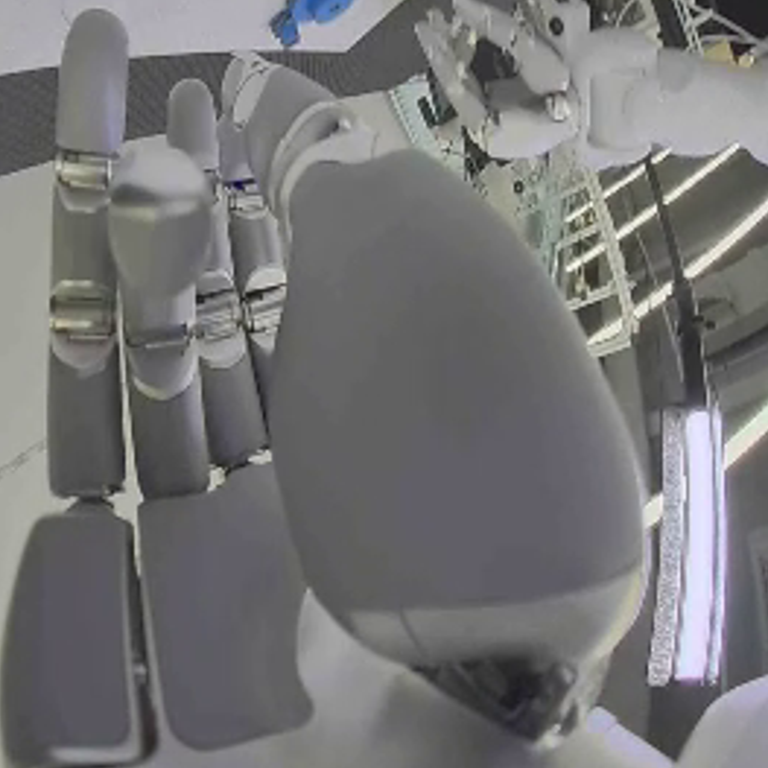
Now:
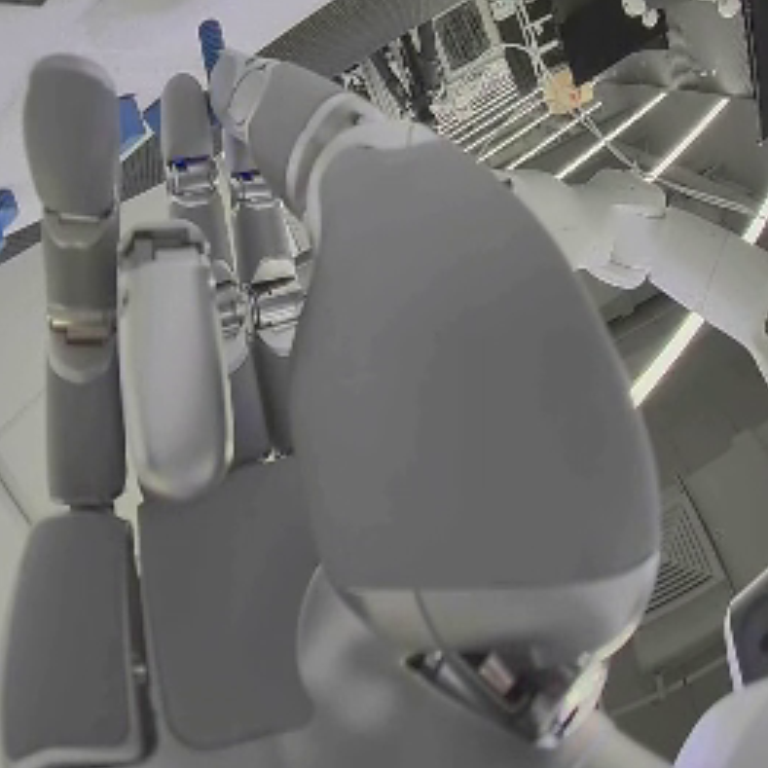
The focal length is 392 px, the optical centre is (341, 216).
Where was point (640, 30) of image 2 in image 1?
out of view
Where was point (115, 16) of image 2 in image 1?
out of view
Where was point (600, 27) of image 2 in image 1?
out of view
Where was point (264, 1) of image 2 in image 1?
out of view
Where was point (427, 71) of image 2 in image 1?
out of view
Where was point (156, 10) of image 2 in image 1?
out of view
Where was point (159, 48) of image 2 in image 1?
out of view
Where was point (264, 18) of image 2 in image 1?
out of view
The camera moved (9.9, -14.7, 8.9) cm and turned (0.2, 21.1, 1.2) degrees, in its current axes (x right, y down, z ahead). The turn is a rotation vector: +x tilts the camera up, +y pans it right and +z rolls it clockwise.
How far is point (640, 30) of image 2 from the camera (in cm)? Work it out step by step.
Match in image 1: out of view, so can't triangulate
Depth: about 211.6 cm
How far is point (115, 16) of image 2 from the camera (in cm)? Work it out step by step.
Match in image 1: out of view, so can't triangulate
Depth: about 10.7 cm
